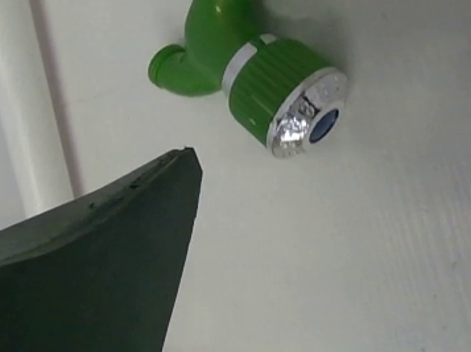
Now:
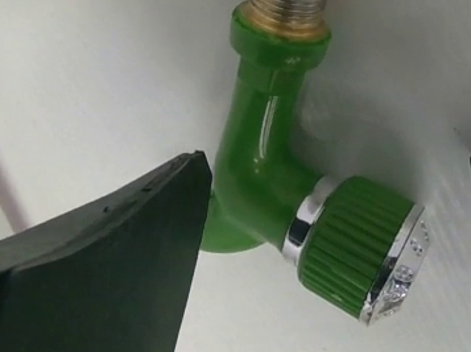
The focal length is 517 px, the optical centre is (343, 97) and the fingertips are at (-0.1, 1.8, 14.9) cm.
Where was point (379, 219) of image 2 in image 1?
[295, 65]
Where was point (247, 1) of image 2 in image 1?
out of view
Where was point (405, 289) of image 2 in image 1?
[307, 123]
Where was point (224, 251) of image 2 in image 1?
[191, 94]
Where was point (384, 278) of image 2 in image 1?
[286, 106]
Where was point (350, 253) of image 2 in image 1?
[266, 86]
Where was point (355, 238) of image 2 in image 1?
[273, 76]
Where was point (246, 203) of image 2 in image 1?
[206, 47]
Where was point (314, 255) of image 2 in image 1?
[240, 84]
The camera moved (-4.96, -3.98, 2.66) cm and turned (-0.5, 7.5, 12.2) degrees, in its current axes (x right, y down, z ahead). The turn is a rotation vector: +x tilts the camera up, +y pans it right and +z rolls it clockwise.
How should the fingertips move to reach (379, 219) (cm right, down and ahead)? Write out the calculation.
In image 1: (295, 65)
Lens distortion: small
Corrected for the turn = (295, 65) rotated by (0.5, -7.5, -12.2) degrees = (220, 78)
Shift in x = 220 - 379 = -159 px
Pixels from centre = 220 - 343 = -123 px
Depth = (focal length · move right - pixels from centre · move ahead) / shift = (517 · (-4.96) - (-123) · 2.66) / (-159) = (-2564.32 - (-327.18)) / (-159) = -2237.14 / (-159) = 14.1 cm
Right of the camera = (x - centre x) · depth / focal length = (379 - 343) · 14.1 / 517 = 1.0 cm
Down from the camera = (y - centre y) · depth / focal length = (219 - 97) · 14.1 / 517 = 3.3 cm
From the fingertips = (right, down, depth) - fingertips = (1.0, 3.3, 14.1) - (-0.1, 1.8, 14.9) = (1.1, 1.5, -0.8) cm
Would closing now pinch that exact spot? yes
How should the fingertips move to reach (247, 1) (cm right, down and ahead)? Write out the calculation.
In image 1: out of view, so can't triangulate
Depth by eye ≈ 13.7 cm
Right of the camera = (x - centre x) · depth / focal length = (247 - 343) · 13.7 / 517 = -2.5 cm
Down from the camera = (y - centre y) · depth / focal length = (1 - 97) · 13.7 / 517 = -2.5 cm
From the fingertips = (right, down, depth) - fingertips = (-2.5, -2.5, 13.7) - (-0.1, 1.8, 14.9) = (-2.4, -4.3, -1.2) cm
Would closing now pinch that exact spot? no
